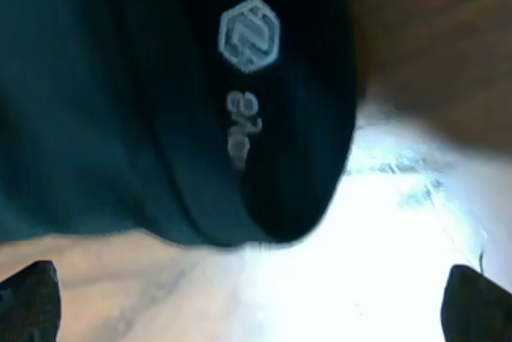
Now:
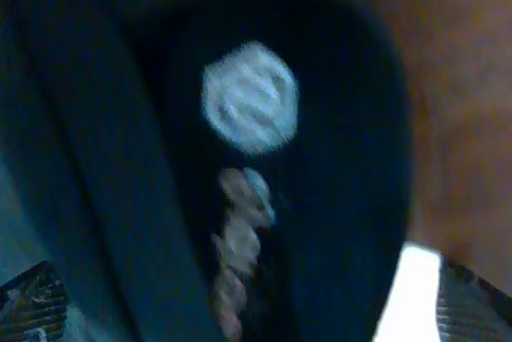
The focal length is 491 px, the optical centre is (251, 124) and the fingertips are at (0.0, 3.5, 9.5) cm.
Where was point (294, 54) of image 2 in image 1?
[277, 6]
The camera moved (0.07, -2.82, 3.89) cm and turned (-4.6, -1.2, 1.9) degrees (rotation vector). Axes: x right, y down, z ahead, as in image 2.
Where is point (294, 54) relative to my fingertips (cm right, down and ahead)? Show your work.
Match in image 1: (277, 6)
Lens distortion: small
Without the rotation = (277, 6) rotated by (4.6, 1.2, -1.9) degrees = (283, -38)
Shift in y = -38 - 54 = -92 px
Pixels from centre = -38 - 124 = -162 px
Depth = (focal length * move down - pixels from centre * move ahead) / shift = (491 * (-2.82) - (-162) * 3.89) / (-92) = (-1384.62 - (-630.18)) / (-92) = -754.44 / (-92) = 8.2 cm
Right of the camera = (x - centre x) * depth / focal length = (294 - 251) * 8.2 / 491 = 0.7 cm
Down from the camera = (y - centre y) * depth / focal length = (54 - 124) * 8.2 / 491 = -1.2 cm
From the fingertips = (right, down, depth) - fingertips = (0.7, -1.2, 8.2) - (0.0, 3.5, 9.5) = (0.7, -4.7, -1.3) cm
Between the fingers? no
